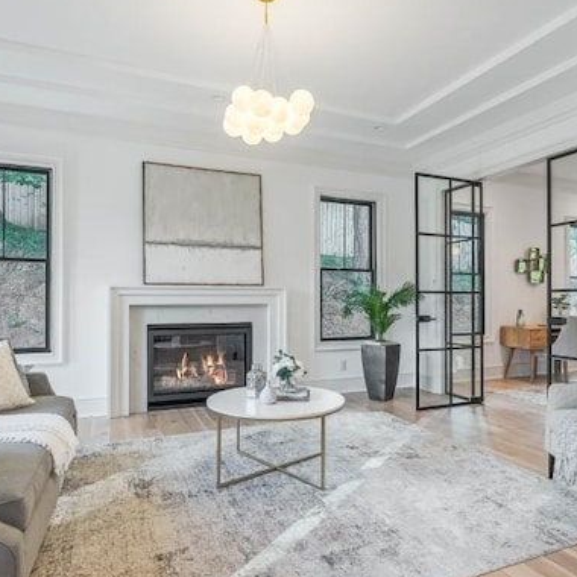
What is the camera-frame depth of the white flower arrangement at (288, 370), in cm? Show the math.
Edges: (282, 349), (282, 391)
Physical span across the view ≈ 28.1 cm
Span in the image = 391 − 349 = 42 px
Focal length ≈ 470 px
Depth = focal length × physical span ÷ span in the image = 470 × 28.1 ÷ 42 = 314.5 cm
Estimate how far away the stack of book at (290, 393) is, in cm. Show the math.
Edges: (275, 394), (309, 394)
Physical span across the view ≈ 22.0 cm
Span in the image = 309 − 275 = 34 px
Depth = focal length × physical span ÷ span in the image = 470 × 22.0 ÷ 34 = 304.1 cm
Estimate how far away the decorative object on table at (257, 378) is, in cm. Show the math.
Edges: (257, 363), (255, 398)
Physical span across the view ≈ 23.1 cm
Span in the image = √((257 − 255)² + (398 − 363)²) = 35 px
Depth = focal length × physical span ÷ span in the image = 470 × 23.1 ÷ 35 = 310.2 cm
